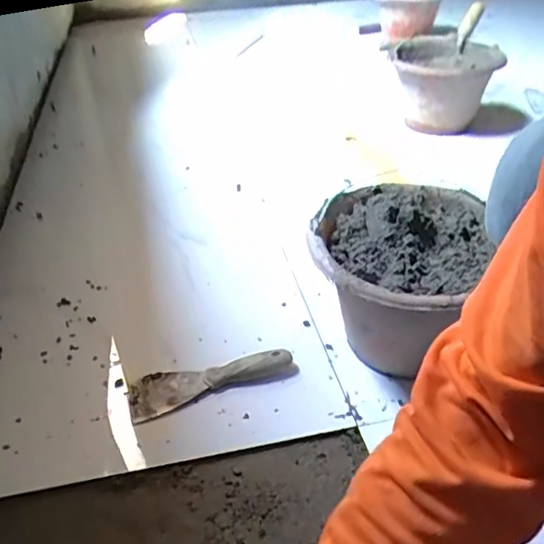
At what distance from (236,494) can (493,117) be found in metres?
1.24

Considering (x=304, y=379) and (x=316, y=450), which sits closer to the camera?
(x=316, y=450)

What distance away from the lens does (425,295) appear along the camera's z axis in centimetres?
56.3

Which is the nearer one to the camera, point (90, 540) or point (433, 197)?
point (90, 540)

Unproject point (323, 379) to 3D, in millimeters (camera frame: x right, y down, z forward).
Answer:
(65, 135, 712)

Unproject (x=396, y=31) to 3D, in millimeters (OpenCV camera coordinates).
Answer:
(469, -902, 2120)

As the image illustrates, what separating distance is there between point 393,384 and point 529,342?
0.43 meters

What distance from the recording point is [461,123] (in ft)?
4.54

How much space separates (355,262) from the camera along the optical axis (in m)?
0.66

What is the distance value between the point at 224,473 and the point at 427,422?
33.2 centimetres

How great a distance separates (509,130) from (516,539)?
1339mm

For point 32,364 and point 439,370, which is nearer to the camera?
point 439,370

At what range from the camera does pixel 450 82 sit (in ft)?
4.30

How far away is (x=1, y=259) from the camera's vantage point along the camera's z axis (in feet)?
3.29

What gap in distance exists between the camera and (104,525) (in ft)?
1.85

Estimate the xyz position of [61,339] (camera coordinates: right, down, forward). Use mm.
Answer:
(-295, 94, 792)

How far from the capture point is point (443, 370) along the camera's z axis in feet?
1.14

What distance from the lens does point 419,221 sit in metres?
0.66

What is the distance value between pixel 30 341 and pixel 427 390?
2.015ft

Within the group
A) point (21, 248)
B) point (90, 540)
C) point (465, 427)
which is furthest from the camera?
point (21, 248)

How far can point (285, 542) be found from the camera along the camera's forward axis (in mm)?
541

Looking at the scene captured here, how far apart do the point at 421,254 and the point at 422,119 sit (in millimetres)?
845

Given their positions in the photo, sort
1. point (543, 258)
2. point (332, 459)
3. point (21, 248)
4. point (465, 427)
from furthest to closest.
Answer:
point (21, 248) → point (332, 459) → point (465, 427) → point (543, 258)
